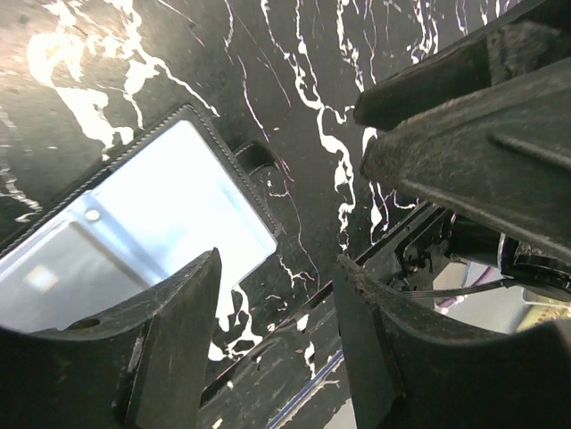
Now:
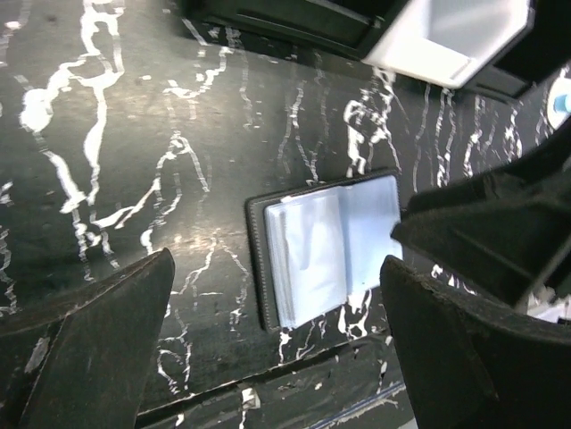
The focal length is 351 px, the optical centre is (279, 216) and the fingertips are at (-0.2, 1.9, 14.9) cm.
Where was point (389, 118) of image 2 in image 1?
[146, 35]
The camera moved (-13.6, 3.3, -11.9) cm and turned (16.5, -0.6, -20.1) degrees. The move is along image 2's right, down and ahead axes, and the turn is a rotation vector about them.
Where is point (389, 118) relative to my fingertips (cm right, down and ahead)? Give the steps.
Match in image 1: (146, 35)
Lens distortion: small
Corrected for the turn = (146, 35) rotated by (-16.5, 0.6, 20.1) degrees = (210, 119)
Parallax in x = 210 - 389 = -179 px
Pixels from centre = 210 - 279 = -69 px
Depth = (focal length × move right - pixels from centre × move ahead) / parallax = (351 × (-13.6) - (-69) × (-11.9)) / (-179) = (-4773.6 - 821.1) / (-179) = -5594.7 / (-179) = 31.3 cm
Right of the camera ≈ 9.9 cm
Down from the camera ≈ -8.8 cm
From the fingertips = (right, down, depth) - fingertips = (9.9, -8.8, 31.3) - (-0.2, 1.9, 14.9) = (10.1, -10.7, 16.4) cm
Between the fingers? no
